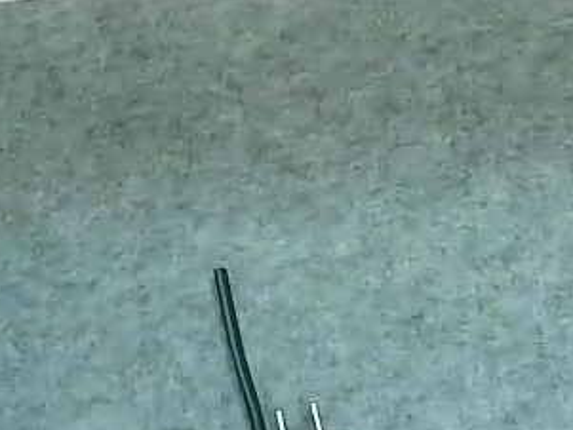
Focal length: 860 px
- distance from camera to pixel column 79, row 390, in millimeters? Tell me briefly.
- Somewhere near 310 mm.
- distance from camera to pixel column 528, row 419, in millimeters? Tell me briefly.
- Somewhere near 299 mm.
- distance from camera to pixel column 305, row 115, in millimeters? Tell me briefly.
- Somewhere near 355 mm.
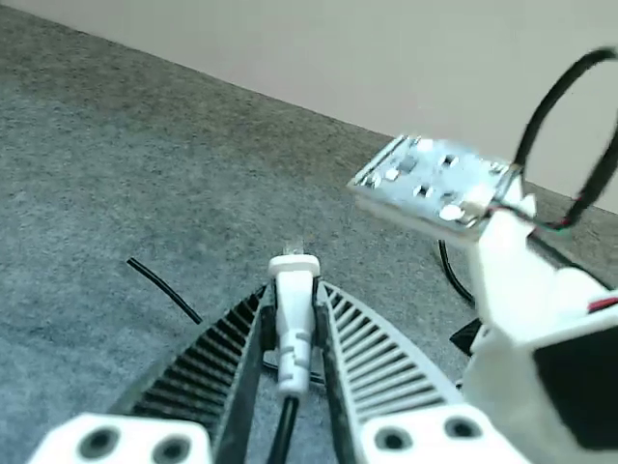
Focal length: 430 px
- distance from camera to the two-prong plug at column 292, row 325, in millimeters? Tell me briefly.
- Somewhere near 121 mm.
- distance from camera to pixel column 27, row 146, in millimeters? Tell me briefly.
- Somewhere near 314 mm.
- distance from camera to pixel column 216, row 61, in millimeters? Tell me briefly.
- Somewhere near 437 mm.
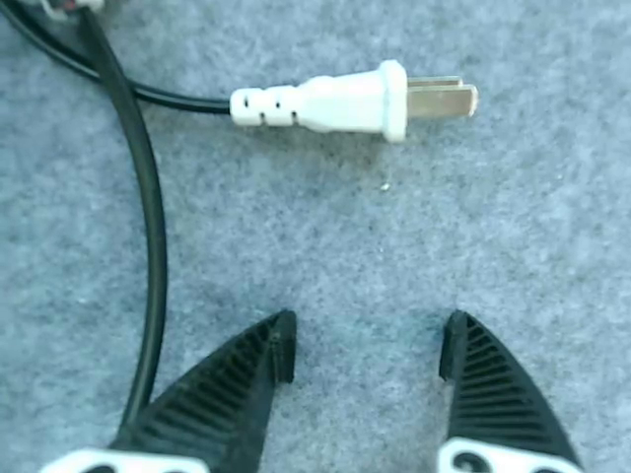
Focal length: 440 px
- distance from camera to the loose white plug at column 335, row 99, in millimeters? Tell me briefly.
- Somewhere near 107 mm.
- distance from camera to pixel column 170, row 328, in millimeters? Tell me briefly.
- Somewhere near 128 mm.
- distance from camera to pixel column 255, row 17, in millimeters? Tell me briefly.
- Somewhere near 119 mm.
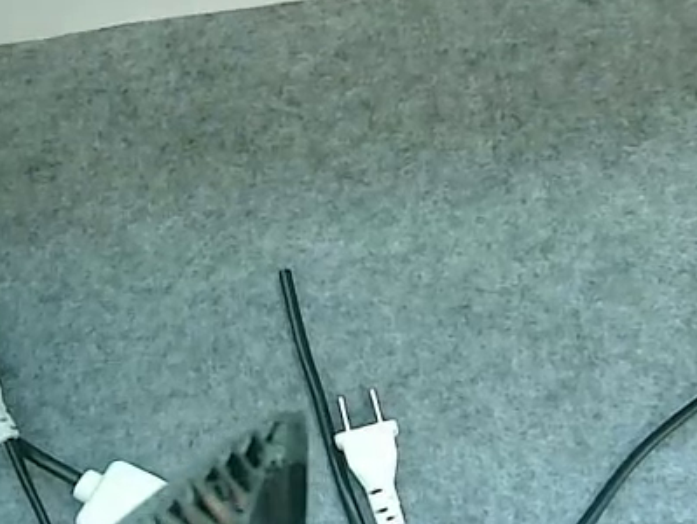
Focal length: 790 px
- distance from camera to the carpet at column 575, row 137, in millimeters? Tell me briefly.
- Somewhere near 340 mm.
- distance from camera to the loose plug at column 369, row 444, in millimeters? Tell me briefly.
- Somewhere near 287 mm.
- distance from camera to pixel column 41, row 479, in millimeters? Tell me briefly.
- Somewhere near 306 mm.
